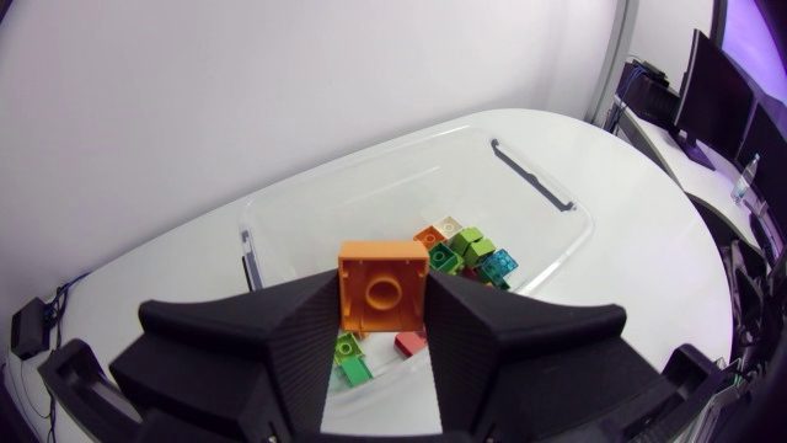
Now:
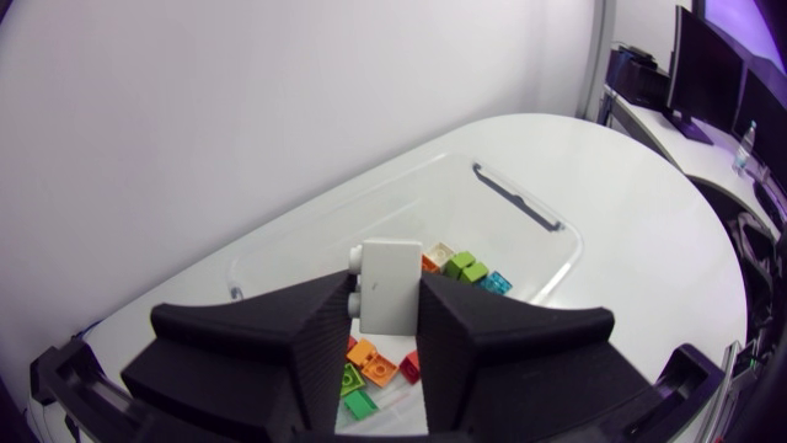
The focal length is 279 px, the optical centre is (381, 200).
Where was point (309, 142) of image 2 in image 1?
[324, 108]
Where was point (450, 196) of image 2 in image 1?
[465, 170]
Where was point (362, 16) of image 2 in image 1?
out of view
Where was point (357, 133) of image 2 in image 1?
[372, 106]
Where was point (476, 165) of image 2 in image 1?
[494, 141]
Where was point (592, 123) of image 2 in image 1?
[599, 129]
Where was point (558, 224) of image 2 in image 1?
[571, 204]
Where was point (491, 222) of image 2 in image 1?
[502, 199]
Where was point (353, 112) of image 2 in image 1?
[371, 84]
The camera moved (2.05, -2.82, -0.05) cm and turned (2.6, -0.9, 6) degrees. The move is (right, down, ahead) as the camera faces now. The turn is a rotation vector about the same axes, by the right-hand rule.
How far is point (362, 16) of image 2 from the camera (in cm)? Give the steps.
Match in image 1: out of view, so can't triangulate
Depth ≈ 41.0 cm
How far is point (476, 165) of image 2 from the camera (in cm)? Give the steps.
Match in image 1: (494, 141)
Lens distortion: too large to triangulate
Depth ≈ 29.8 cm
